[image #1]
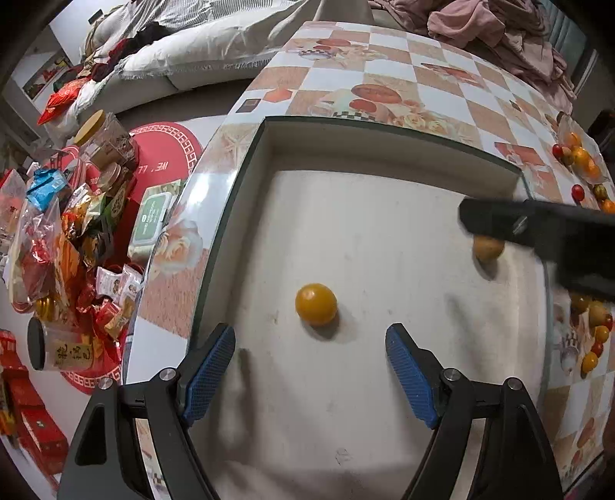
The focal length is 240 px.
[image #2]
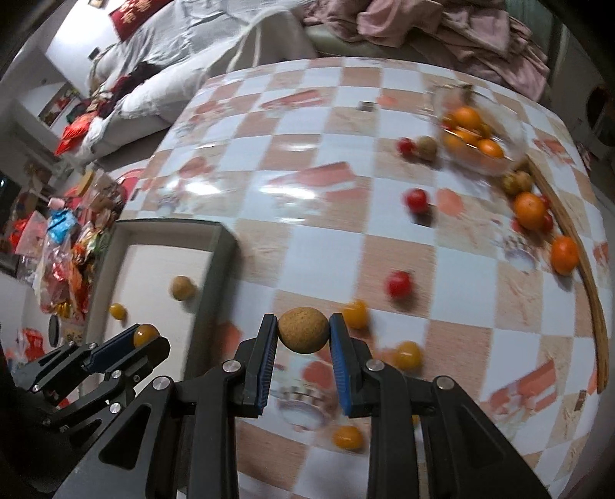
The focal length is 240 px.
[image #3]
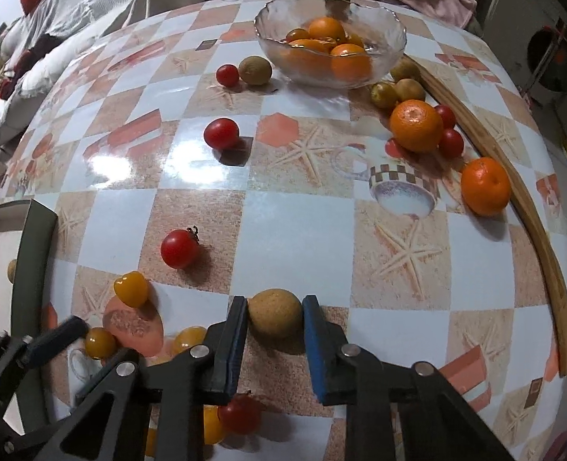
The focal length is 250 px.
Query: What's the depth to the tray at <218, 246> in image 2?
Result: Approx. 20.3 centimetres.
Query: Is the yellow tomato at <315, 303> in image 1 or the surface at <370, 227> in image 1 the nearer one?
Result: The yellow tomato at <315, 303> in image 1.
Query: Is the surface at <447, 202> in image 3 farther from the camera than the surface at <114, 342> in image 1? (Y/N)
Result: N.
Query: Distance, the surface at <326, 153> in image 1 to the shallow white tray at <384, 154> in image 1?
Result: Approx. 4.4 centimetres.
